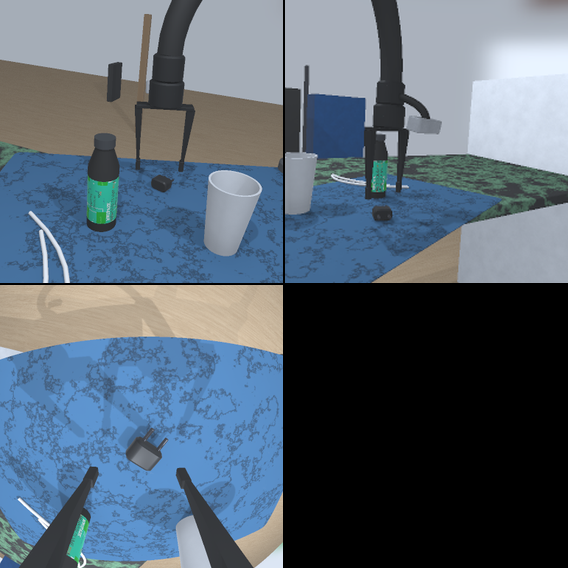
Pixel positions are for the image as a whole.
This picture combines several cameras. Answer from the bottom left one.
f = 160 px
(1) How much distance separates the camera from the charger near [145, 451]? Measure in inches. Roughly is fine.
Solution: Estimated at 6 in.
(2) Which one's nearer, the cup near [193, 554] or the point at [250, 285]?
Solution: It's the cup near [193, 554].
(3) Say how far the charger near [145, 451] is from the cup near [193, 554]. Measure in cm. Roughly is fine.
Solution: About 15 cm.
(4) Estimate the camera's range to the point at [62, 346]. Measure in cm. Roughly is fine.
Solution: Somewhere near 14 cm.
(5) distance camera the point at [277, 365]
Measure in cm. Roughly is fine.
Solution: Close to 16 cm.
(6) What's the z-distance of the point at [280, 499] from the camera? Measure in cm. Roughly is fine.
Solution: Roughly 130 cm.
